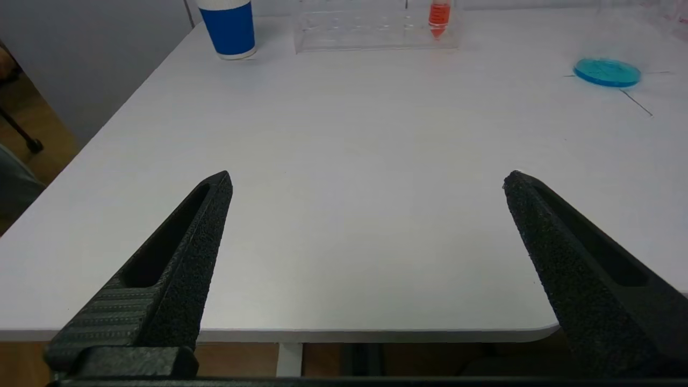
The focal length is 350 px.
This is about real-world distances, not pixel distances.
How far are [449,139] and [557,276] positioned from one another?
0.278 metres

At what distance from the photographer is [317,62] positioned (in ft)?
1.652

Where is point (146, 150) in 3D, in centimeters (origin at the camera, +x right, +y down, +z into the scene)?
(-20.0, -4.2, 35.6)

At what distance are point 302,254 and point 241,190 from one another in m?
0.092

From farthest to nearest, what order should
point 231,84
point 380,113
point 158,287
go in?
point 231,84 > point 380,113 > point 158,287

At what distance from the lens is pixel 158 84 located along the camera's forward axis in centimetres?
47.0

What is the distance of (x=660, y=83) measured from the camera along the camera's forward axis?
0.421 meters

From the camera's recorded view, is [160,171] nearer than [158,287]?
No

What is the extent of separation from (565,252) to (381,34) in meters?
0.526

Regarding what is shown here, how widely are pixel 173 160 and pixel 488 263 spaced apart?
299 millimetres

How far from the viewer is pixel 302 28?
0.569 m

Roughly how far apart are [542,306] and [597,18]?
55.5 centimetres

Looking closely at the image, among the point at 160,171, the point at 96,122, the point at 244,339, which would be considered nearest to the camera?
the point at 244,339

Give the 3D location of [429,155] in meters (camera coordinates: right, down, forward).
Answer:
(0.085, -0.034, 0.334)

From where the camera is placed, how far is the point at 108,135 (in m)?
0.381

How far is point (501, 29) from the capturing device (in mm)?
572

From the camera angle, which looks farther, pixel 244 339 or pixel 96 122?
pixel 96 122

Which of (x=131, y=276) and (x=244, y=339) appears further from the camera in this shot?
(x=244, y=339)

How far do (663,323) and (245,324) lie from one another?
0.668 feet

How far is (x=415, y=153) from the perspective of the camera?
0.336 m

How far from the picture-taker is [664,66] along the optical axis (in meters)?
0.455

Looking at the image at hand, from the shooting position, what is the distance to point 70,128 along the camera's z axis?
2.940ft

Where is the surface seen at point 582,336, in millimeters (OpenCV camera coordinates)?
(56, 34, 79)
